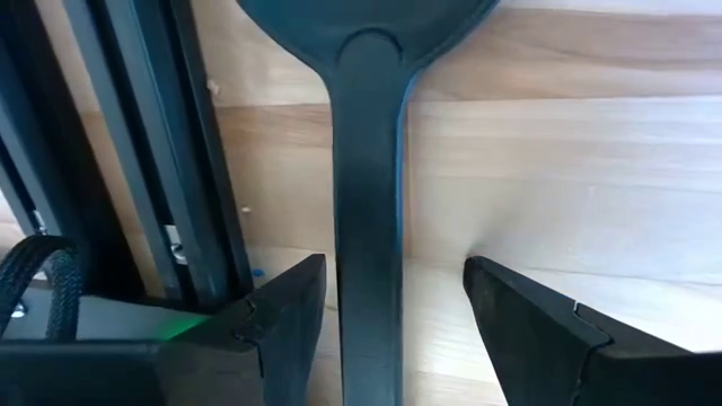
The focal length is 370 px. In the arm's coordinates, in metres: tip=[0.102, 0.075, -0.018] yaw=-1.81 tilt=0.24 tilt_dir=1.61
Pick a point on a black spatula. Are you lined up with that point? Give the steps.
Black spatula: pixel (363, 203)
Going straight down, the gripper lands at: (397, 270)
Error right in the picture ≈ -0.006 m
Error up in the picture ≈ 0.028 m
Picture right, in the arm's axes = (cos(yaw), sin(yaw)) = (cos(-1.81), sin(-1.81)) = (-0.237, -0.972)
Picture up, in the arm's axes = (-sin(yaw), cos(yaw)) = (0.972, -0.237)
Move = error right * picture right + error up * picture up = -0.006 * (-0.237, -0.972) + 0.028 * (0.972, -0.237) = (0.029, -0.001) m
Goal = tip + move = (0.102, 0.075) + (0.029, -0.001) = (0.131, 0.074) m
Distance to move = sqrt(0.029^2 + (-0.001)^2) = 0.029 m
Lined up (within 0.02 m)? 0.029 >= 0.02, so no
